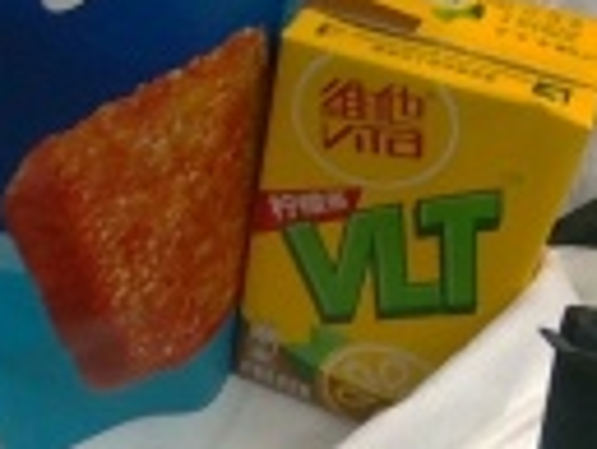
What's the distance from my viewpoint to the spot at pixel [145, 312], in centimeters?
22.6 centimeters
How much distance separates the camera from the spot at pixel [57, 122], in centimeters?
18.1 centimeters
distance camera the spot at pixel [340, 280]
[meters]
0.242 meters
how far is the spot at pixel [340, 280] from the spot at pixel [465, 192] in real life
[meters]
0.040 meters
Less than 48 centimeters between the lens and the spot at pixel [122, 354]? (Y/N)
Y
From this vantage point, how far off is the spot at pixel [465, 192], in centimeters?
21.7 centimeters
